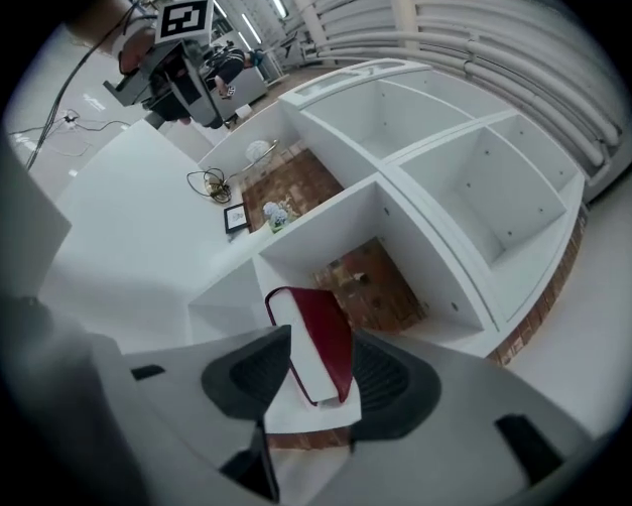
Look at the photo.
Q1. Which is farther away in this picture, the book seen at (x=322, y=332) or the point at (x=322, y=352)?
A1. The book seen at (x=322, y=332)

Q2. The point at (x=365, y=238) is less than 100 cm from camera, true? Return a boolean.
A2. True

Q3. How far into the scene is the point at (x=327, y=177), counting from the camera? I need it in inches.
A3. 26.0 in

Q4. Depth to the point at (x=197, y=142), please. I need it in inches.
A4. 32.4 in

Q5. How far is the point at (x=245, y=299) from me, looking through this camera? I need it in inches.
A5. 16.5 in

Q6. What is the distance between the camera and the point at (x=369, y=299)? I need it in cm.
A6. 44.9 cm

